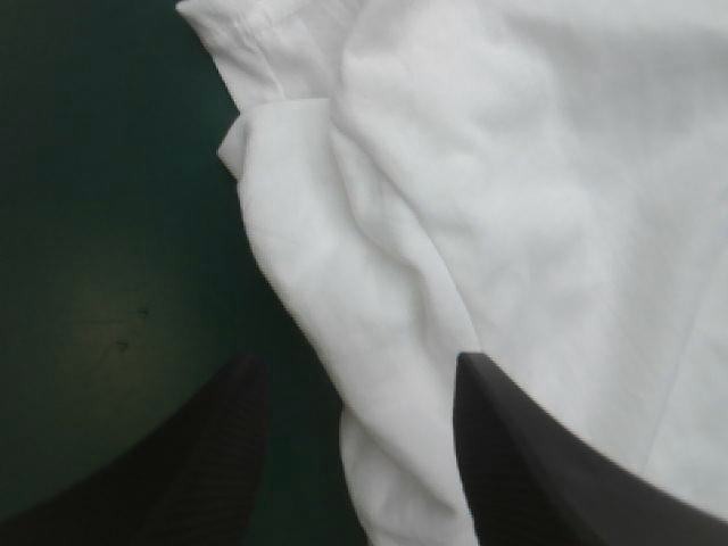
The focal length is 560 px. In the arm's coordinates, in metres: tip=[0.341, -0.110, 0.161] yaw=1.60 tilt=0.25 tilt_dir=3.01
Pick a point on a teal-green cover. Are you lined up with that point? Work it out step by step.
Teal-green cover: at (104, 228)
Where the gripper would land: (353, 298)
Error right in the picture: about -0.092 m
Error up in the picture: about 0.029 m
Picture right, in the arm's axes = (cos(yaw), sin(yaw)) = (cos(1.60), sin(1.60)) = (-0.029, 1.000)
Picture up, in the arm's axes = (-sin(yaw), cos(yaw)) = (-1.000, -0.029)
Move = error right * picture right + error up * picture up = -0.092 * (-0.029, 1.000) + 0.029 * (-1.000, -0.029) = (-0.026, -0.093) m
Target = tip + move = (0.341, -0.110) + (-0.026, -0.093) = (0.315, -0.203) m
Length of the move = sqrt((-0.026)^2 + (-0.093)^2) = 0.097 m
Lined up (within 0.02 m)? 0.097 >= 0.02, so no
